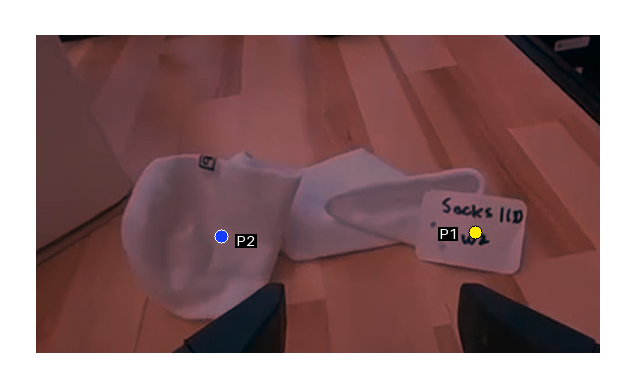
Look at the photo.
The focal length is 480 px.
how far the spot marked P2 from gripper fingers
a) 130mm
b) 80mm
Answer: a
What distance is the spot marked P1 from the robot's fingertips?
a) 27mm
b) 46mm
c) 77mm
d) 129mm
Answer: d
